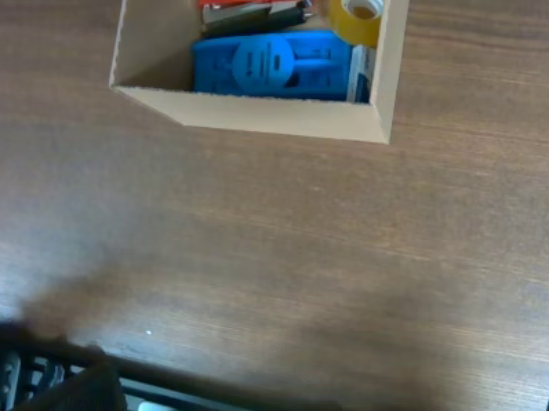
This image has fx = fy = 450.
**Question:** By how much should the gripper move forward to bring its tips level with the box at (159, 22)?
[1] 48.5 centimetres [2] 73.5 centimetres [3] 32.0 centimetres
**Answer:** [3] 32.0 centimetres

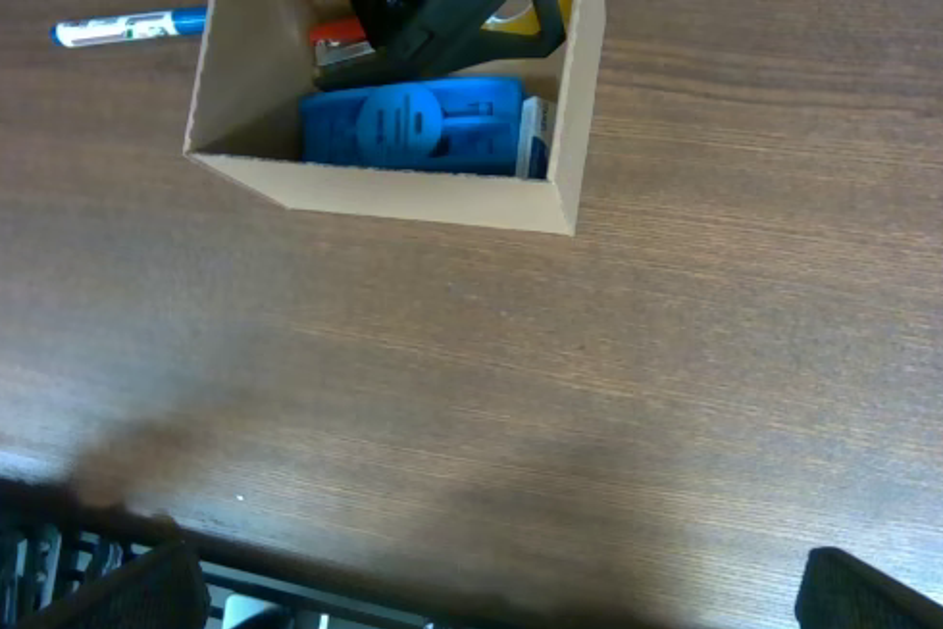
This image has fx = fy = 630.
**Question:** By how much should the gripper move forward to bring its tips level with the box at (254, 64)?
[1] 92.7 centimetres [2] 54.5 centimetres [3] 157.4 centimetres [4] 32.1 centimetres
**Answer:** [4] 32.1 centimetres

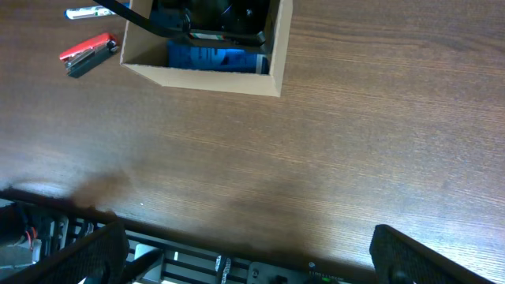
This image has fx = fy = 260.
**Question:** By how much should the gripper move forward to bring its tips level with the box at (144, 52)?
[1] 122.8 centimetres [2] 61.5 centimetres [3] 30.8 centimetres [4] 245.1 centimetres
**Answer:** [3] 30.8 centimetres

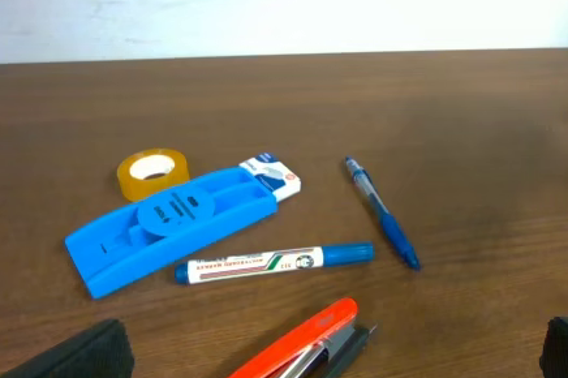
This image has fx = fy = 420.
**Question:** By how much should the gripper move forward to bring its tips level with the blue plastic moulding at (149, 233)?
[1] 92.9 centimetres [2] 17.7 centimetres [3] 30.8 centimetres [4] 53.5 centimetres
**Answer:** [2] 17.7 centimetres

